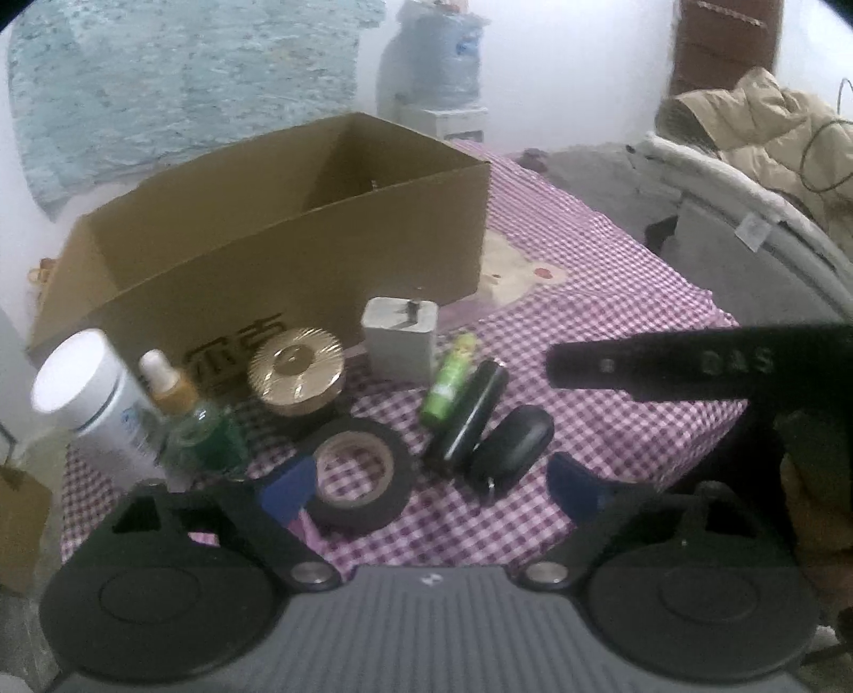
Nearer to camera: the chair at (x=742, y=244), or the white bottle at (x=102, y=401)? Use a full sentence.
Answer: Out of the chair at (x=742, y=244) and the white bottle at (x=102, y=401), closest to the camera is the white bottle.
How wide is the white charger at (x=401, y=336) from the gripper's point of view? Use a full sentence.
Answer: A gripper closing on the white charger at (x=401, y=336) needs an opening of about 4.5 centimetres.
Depth comparison between the green tube at (x=449, y=378) and the green dropper bottle at (x=198, y=420): which is farther? Use a full sentence.
Answer: Out of the green tube at (x=449, y=378) and the green dropper bottle at (x=198, y=420), the one further from the camera is the green tube.
Please determine how far apart the open cardboard box at (x=277, y=234) and the black cylinder at (x=471, y=409) are. Use a full sentence.
Answer: The distance from the open cardboard box at (x=277, y=234) to the black cylinder at (x=471, y=409) is 15.1 centimetres.
Depth reading at the black cylinder at (x=471, y=409)? Use a full sentence.
Answer: The range from the camera to the black cylinder at (x=471, y=409) is 23.6 centimetres.
Depth estimate for the black tape roll at (x=361, y=472), please. Use a full sentence.
Answer: From the lens, the black tape roll at (x=361, y=472) is about 22.5 centimetres away.
